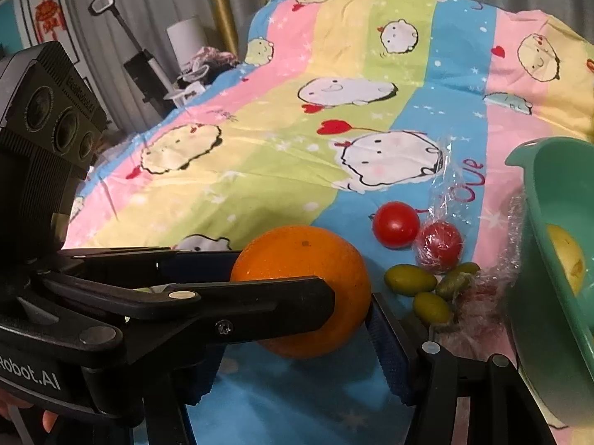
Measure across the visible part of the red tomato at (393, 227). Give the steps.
Real size ≈ 3.2 cm
Endpoints: (382, 245), (409, 205)
Size in pixels = √((409 - 382)² + (245 - 205)²) = 48 px
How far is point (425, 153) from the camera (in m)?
0.230
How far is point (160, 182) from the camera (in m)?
0.288
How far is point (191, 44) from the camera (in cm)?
83.7
